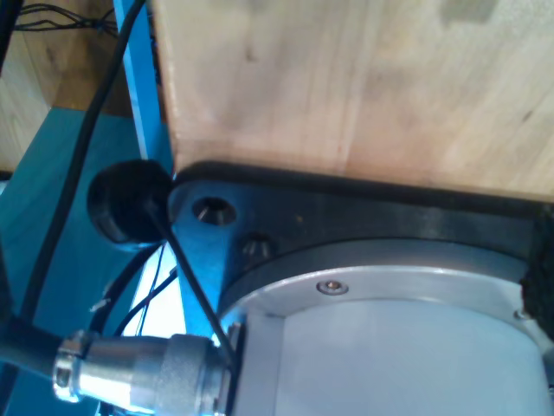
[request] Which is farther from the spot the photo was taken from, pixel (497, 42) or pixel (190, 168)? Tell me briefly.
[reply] Between pixel (497, 42) and pixel (190, 168), the object deeper in the scene is pixel (190, 168).
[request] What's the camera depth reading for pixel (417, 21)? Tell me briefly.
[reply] Relative to the camera, pixel (417, 21) sits at a depth of 9 cm.
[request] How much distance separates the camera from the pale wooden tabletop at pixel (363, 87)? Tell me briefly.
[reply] Measured from the camera, the pale wooden tabletop at pixel (363, 87) is 10 cm away.
